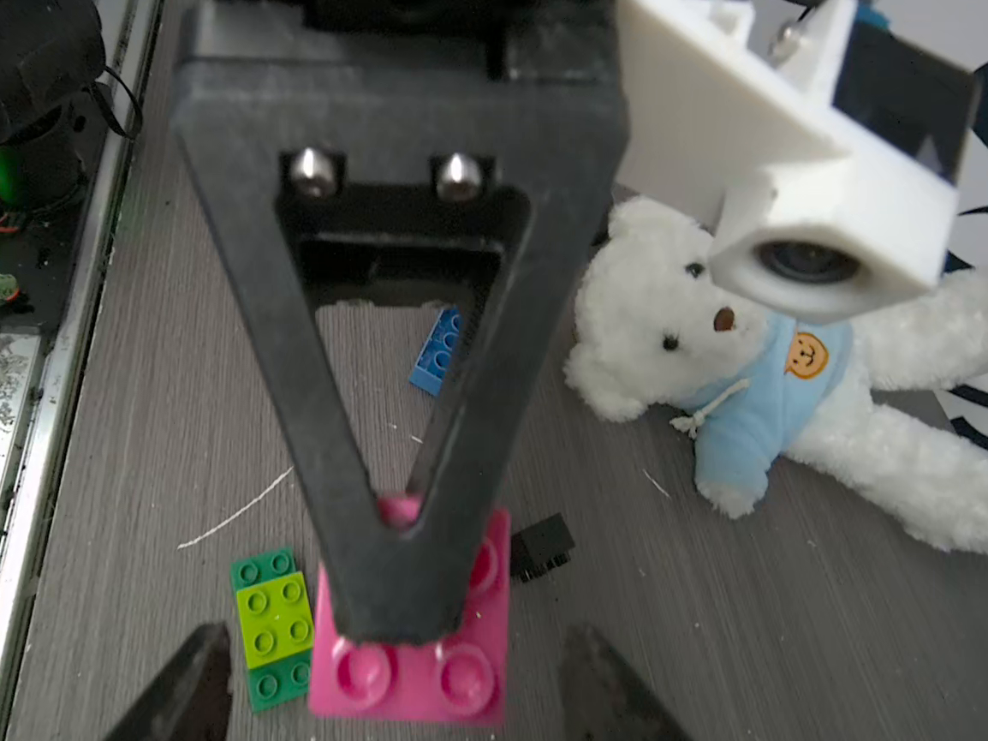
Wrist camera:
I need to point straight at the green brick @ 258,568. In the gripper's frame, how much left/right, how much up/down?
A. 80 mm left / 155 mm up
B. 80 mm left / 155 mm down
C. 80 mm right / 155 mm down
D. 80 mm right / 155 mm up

B

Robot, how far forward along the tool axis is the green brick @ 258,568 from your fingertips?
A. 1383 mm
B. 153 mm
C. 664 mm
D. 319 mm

B

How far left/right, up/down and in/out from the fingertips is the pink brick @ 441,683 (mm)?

5 mm right / 3 mm down / 3 mm back

